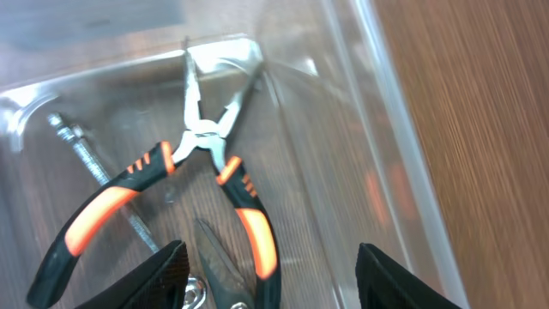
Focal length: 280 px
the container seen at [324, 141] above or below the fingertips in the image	above
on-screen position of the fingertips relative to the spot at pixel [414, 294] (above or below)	above
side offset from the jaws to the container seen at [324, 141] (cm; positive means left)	-3.4
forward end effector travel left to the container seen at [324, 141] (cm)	9.9
